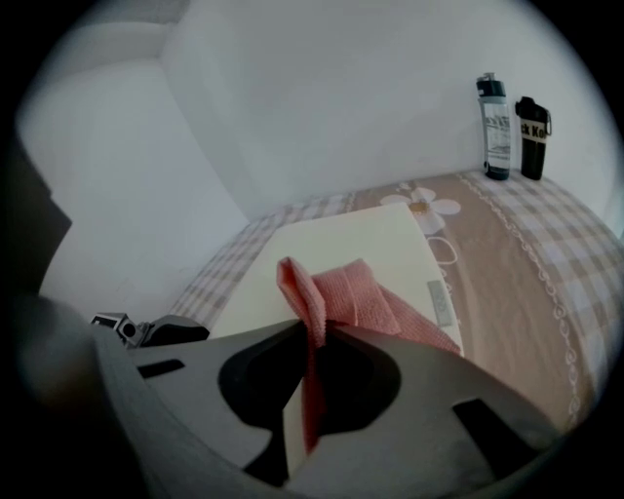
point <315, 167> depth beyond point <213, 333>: 30.1 cm
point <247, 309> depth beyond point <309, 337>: 7.0 cm
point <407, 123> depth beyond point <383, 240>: 11.5 cm
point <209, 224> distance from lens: 56.5 cm
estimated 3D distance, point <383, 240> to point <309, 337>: 13.2 cm
